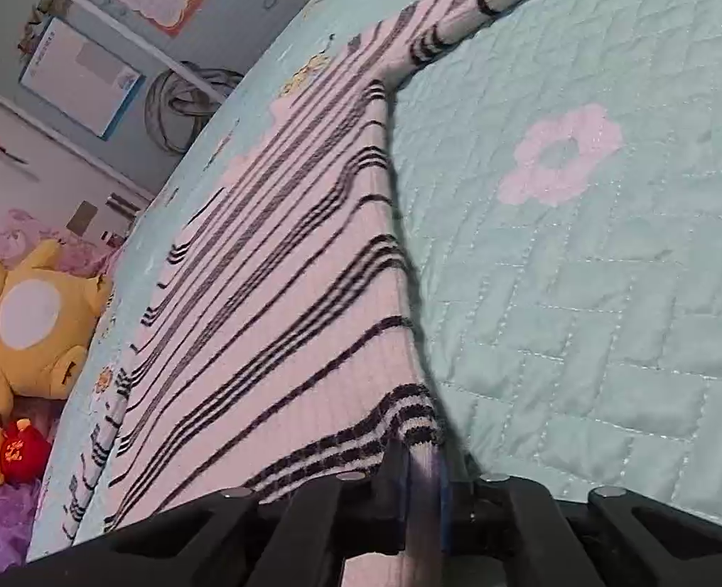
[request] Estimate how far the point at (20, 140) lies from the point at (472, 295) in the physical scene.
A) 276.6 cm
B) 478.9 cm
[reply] A
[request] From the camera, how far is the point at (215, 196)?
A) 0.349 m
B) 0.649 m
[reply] B
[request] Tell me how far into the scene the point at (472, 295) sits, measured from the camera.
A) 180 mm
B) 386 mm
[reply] A
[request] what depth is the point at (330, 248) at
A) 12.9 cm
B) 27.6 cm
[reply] B
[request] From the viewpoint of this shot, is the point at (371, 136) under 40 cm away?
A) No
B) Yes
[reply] B
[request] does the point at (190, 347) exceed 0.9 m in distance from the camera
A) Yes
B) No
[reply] B
